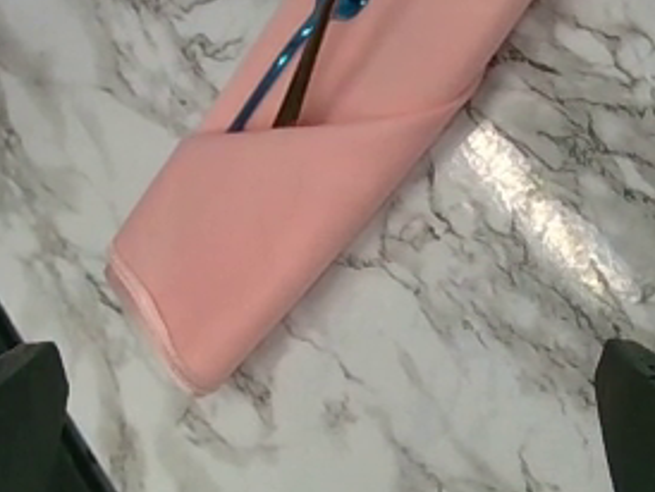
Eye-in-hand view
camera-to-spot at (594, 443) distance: 32.7 cm
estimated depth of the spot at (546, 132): 32.8 cm
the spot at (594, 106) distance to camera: 31.7 cm
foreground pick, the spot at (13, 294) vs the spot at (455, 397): The spot at (455, 397)
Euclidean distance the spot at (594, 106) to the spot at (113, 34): 24.2 cm
